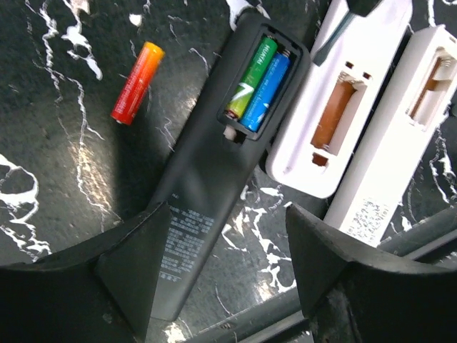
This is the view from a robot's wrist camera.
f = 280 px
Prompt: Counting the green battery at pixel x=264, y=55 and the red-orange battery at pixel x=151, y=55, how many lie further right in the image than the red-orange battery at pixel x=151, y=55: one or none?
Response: One.

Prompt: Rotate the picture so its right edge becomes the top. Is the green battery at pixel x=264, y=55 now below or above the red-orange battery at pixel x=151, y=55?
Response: Above.

